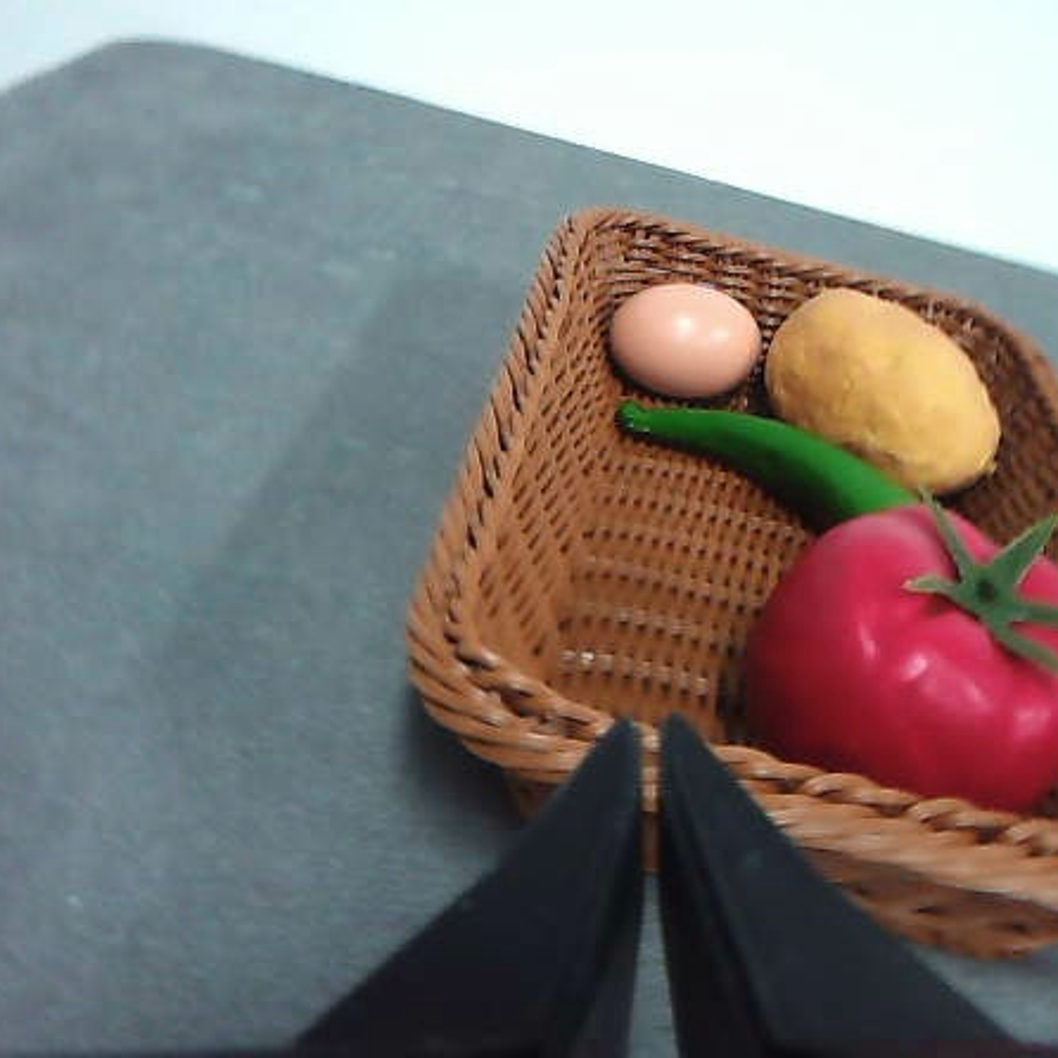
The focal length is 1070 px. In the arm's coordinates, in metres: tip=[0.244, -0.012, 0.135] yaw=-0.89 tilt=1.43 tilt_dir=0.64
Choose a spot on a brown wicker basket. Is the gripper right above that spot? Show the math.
Brown wicker basket: at (518, 608)
Where the gripper would land: below the picture
Gap right in the picture ≈ -0.015 m
Gap up in the picture ≈ 0.121 m
Picture right, in the arm's axes = (cos(yaw), sin(yaw)) = (cos(-0.89), sin(-0.89)) = (0.629, -0.777)
Picture up, in the arm's axes = (-sin(yaw), cos(yaw)) = (0.777, 0.629)
Move = gap right × picture right + gap up × picture up = -0.015 × (0.629, -0.777) + 0.121 × (0.777, 0.629) = (0.085, 0.088) m
Goal = tip + move = (0.244, -0.012) + (0.085, 0.088) = (0.329, 0.076) m
Distance to move = √(0.085² + 0.088²) = 0.122 m
Lined up (within 0.02 m)? 0.122 ≥ 0.02, so no
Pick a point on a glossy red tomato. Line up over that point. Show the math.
Glossy red tomato: at (919, 663)
Where the gripper would land: below the picture
Gap right in the picture ≈ 0.067 m
Gap up in the picture ≈ 0.085 m
Picture right, in the arm's axes = (cos(yaw), sin(yaw)) = (cos(-0.89), sin(-0.89)) = (0.629, -0.777)
Picture up, in the arm's axes = (-sin(yaw), cos(yaw)) = (0.777, 0.629)
Move = gap right × picture right + gap up × picture up = 0.067 × (0.629, -0.777) + 0.085 × (0.777, 0.629) = (0.108, 0.001) m
Goal = tip + move = (0.244, -0.012) + (0.108, 0.001) = (0.352, -0.011) m
Distance to move = √(0.108² + 0.001²) = 0.108 m
Lined up before the move (within 0.02 m)? 0.108 ≥ 0.02, so no
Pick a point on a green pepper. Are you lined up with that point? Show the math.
Green pepper: at (788, 461)
Where the gripper would land: below the picture
Gap right in the picture ≈ 0.066 m
Gap up in the picture ≈ 0.229 m
Picture right, in the arm's axes = (cos(yaw), sin(yaw)) = (cos(-0.89), sin(-0.89)) = (0.629, -0.777)
Picture up, in the arm's axes = (-sin(yaw), cos(yaw)) = (0.777, 0.629)
Move = gap right × picture right + gap up × picture up = 0.066 × (0.629, -0.777) + 0.229 × (0.777, 0.629) = (0.219, 0.093) m
Goal = tip + move = (0.244, -0.012) + (0.219, 0.093) = (0.463, 0.081) m
Distance to move = √(0.219² + 0.093²) = 0.238 m
Lined up (within 0.02 m)? 0.238 ≥ 0.02, so no
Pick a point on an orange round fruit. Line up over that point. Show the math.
Orange round fruit: at (883, 385)
Where the gripper would land: below the picture
Gap right in the picture ≈ 0.093 m
Gap up in the picture ≈ 0.249 m
Picture right, in the arm's axes = (cos(yaw), sin(yaw)) = (cos(-0.89), sin(-0.89)) = (0.629, -0.777)
Picture up, in the arm's axes = (-sin(yaw), cos(yaw)) = (0.777, 0.629)
Move = gap right × picture right + gap up × picture up = 0.093 × (0.629, -0.777) + 0.249 × (0.777, 0.629) = (0.252, 0.084) m
Goal = tip + move = (0.244, -0.012) + (0.252, 0.084) = (0.496, 0.072) m
Distance to move = √(0.252² + 0.084²) = 0.266 m
Lined up before the move (within 0.02 m)? 0.266 ≥ 0.02, so no
